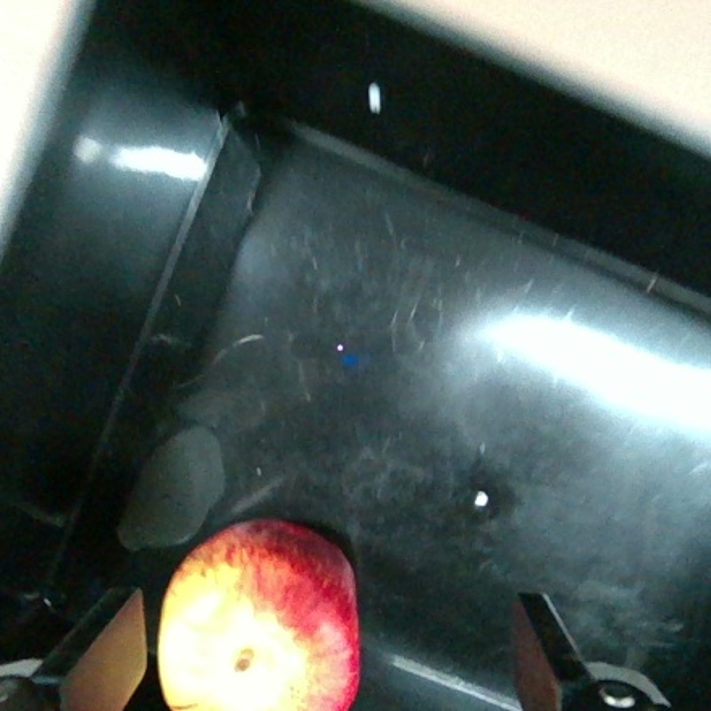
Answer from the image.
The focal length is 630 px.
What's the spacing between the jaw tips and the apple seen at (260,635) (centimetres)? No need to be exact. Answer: ~3cm
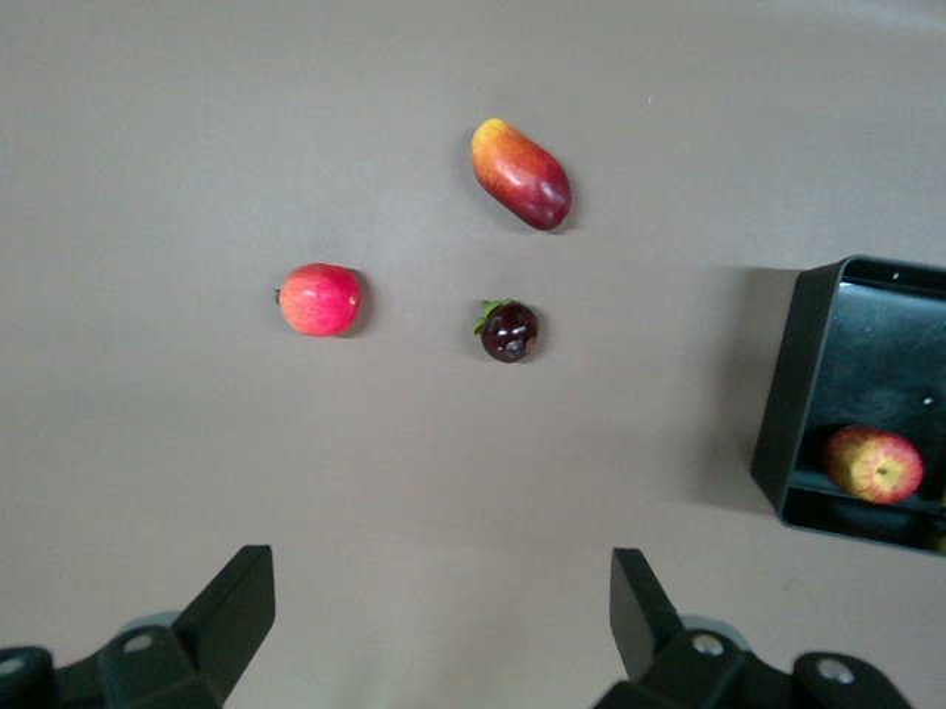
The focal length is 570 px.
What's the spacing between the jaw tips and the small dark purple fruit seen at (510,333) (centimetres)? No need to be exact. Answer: ~41cm
